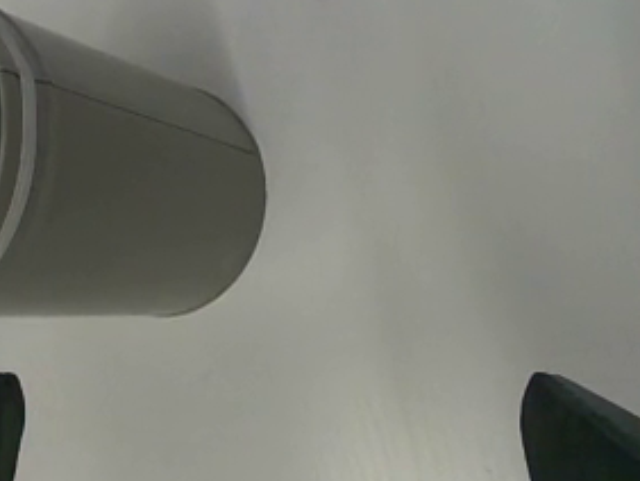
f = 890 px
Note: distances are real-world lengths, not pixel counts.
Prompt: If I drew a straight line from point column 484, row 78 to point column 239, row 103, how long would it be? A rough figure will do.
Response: I'd say 11 cm.

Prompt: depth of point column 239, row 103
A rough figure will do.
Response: 39 cm or so.

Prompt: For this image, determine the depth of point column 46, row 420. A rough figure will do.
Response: Roughly 42 cm.

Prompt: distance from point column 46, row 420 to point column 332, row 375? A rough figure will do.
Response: I'd say 15 cm.

